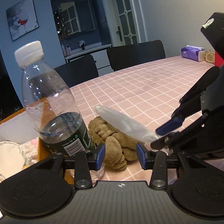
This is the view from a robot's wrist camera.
The photo places the purple tissue box at (x=189, y=53) at a depth of 66.4 centimeters.
From the lens, the spot at (x=142, y=104) is about 36.9 centimeters away.
From the viewpoint of this photo, the orange box at (x=40, y=146) is 13.8 centimeters away.
The z-distance from the camera to the spot at (x=133, y=112) is 34.6 centimeters.
Straight-line distance, the purple tissue box at (x=189, y=53) to the orange box at (x=40, y=146): 89.5 centimeters.
As far as I can tell, the spot at (x=129, y=170) is 20.9 centimeters from the camera.
